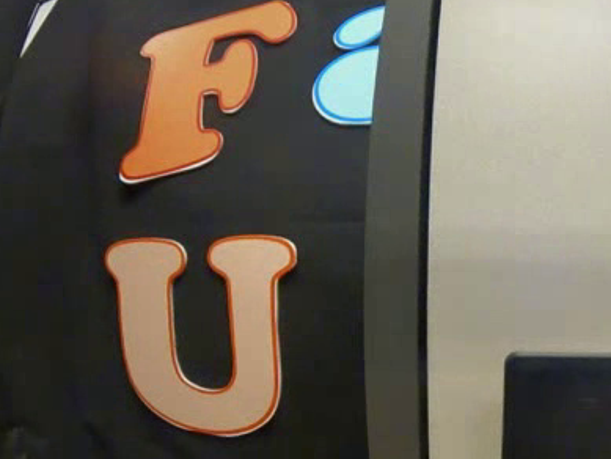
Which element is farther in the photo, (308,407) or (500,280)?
(308,407)

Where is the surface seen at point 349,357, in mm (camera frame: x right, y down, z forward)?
(48, 169, 584)

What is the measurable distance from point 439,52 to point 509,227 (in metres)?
0.059

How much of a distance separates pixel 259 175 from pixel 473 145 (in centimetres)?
56.2

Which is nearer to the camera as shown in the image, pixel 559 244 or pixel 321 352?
pixel 559 244

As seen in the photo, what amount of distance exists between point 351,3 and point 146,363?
63.4 cm

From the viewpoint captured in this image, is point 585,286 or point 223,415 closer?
point 585,286

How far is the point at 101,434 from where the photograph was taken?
0.715 meters

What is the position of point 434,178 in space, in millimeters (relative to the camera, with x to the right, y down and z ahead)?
(31, -15, 126)

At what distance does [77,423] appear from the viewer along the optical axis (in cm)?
73.4

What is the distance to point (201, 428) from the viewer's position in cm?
64.9

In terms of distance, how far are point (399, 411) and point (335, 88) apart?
0.593 m

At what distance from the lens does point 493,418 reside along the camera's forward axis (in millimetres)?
113

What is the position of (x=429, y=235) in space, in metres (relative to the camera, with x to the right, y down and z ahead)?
(0.030, 0.001, 0.125)

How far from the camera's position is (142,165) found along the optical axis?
0.750m

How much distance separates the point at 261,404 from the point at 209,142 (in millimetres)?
402

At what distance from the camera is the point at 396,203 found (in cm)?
12.9

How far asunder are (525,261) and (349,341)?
0.492 metres

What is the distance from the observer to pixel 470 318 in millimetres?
118

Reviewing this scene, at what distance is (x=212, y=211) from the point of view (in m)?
0.688

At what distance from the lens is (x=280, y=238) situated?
642mm
